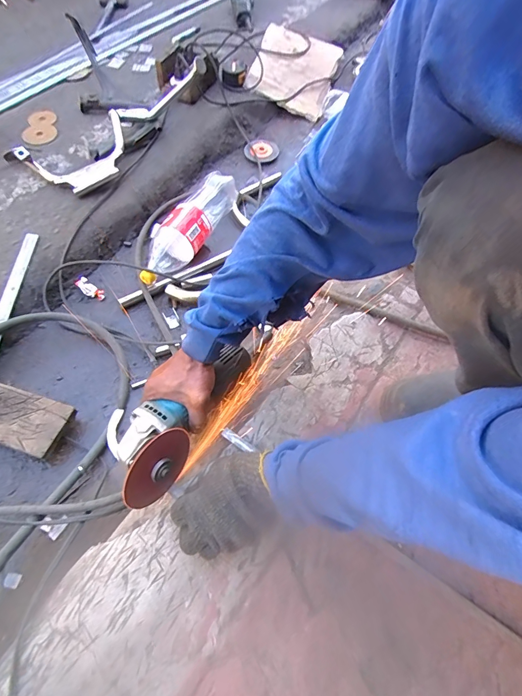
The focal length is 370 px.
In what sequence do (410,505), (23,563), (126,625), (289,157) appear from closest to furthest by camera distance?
1. (410,505)
2. (126,625)
3. (23,563)
4. (289,157)

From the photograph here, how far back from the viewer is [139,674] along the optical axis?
0.367 metres

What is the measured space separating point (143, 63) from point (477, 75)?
53.67 inches

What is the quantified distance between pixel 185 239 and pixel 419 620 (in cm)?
72.1

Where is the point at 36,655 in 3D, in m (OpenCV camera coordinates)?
(-0.239, 0.326, 0.372)

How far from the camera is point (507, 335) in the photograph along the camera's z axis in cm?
22.7

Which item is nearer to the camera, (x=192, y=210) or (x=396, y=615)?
(x=396, y=615)

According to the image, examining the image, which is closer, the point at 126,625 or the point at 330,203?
the point at 330,203

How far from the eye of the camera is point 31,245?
0.747 metres

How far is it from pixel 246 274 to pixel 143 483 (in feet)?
0.863

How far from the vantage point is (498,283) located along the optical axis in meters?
0.198

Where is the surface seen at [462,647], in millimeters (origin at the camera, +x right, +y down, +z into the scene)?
(216, 323, 409)

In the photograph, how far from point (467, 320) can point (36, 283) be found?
76.7 centimetres

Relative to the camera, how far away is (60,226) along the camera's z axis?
0.785 metres

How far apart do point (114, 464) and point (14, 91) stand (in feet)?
3.573

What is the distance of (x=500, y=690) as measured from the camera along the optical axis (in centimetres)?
39.5

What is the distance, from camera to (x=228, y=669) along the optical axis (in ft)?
1.237

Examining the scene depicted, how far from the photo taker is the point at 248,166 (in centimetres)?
104.4

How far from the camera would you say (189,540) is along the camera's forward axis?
0.390 metres

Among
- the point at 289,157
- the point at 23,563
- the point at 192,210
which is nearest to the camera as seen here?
the point at 23,563

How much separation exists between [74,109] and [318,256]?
3.144ft

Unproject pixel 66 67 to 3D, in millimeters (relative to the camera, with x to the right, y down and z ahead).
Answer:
(-594, -848, 1108)

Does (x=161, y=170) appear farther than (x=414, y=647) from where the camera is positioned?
Yes
